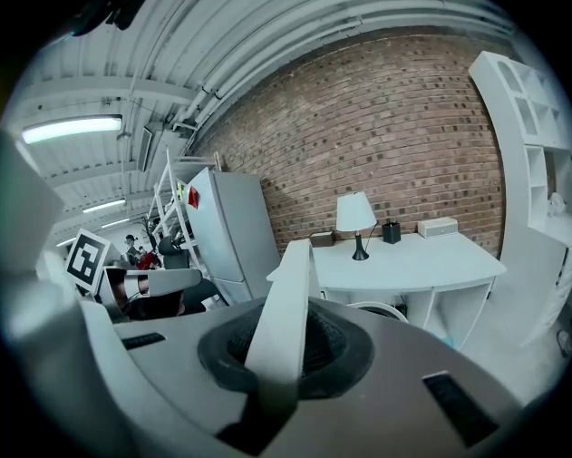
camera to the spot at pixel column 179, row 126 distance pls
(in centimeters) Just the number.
136
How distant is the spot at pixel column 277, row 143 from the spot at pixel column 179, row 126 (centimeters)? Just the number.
157
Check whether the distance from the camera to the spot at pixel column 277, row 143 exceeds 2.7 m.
no
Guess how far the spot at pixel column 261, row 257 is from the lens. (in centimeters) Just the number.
118
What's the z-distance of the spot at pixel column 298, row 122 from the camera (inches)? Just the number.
39
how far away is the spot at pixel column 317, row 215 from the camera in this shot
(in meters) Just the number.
1.16
